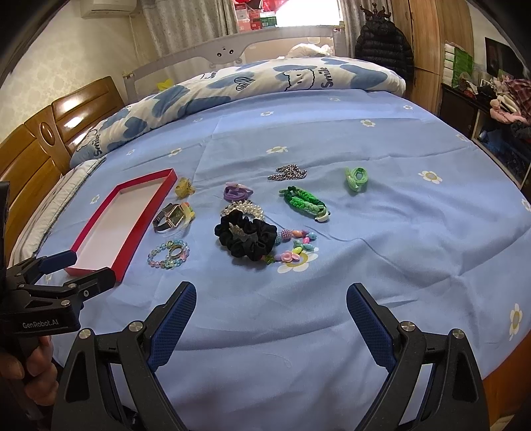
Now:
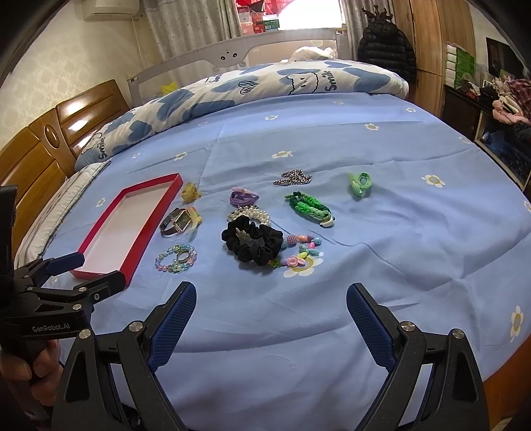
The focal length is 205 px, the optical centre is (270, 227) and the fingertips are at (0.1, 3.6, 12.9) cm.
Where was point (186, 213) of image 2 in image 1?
[179, 208]
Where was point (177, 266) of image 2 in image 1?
[169, 262]
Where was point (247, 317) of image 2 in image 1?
[242, 314]
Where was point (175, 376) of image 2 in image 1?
[170, 374]
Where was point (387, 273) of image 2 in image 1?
[385, 269]
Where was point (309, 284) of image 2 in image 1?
[304, 280]
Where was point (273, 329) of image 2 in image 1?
[268, 326]
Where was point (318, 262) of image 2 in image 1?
[312, 257]
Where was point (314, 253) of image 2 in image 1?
[309, 249]
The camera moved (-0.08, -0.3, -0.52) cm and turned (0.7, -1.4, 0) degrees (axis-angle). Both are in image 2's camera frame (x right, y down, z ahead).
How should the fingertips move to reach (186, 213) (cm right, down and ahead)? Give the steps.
Match in image 1: (179, 208)
Lens distortion: small
With the camera's turn undone = (179, 208) rotated by (-0.7, 1.4, 0) degrees = (185, 211)
Shift in y = 211 - 213 = -2 px, too small to triangulate
Estimated depth: about 33.1 cm
Right of the camera: about -14.5 cm
Down from the camera: about -2.4 cm
Offset = (right, down, depth) - fingertips = (-14.5, -2.4, 33.1) - (0.1, 3.6, 12.9) = (-14.6, -6.0, 20.2) cm
If I closed now, would that point be between the fingertips? no
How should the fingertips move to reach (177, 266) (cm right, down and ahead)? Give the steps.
Match in image 1: (169, 262)
Lens distortion: too large to triangulate
Estimated depth: about 26.5 cm
Right of the camera: about -13.2 cm
Down from the camera: about 5.5 cm
Offset = (right, down, depth) - fingertips = (-13.2, 5.5, 26.5) - (0.1, 3.6, 12.9) = (-13.3, 1.9, 13.6) cm
If I closed now, would that point be between the fingertips? no
